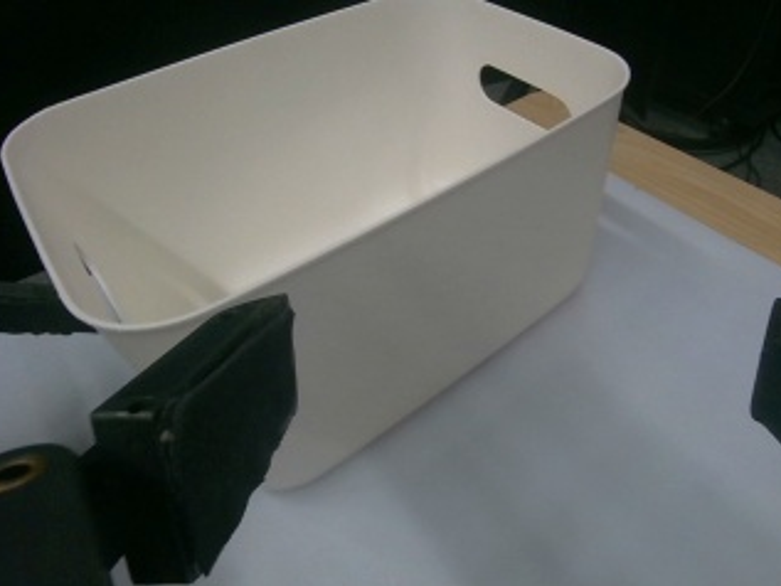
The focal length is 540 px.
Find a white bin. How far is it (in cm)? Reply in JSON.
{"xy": [309, 166], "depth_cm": 36.4}
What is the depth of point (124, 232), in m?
0.297
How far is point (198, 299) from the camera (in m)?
0.349
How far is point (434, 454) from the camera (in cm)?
28.4
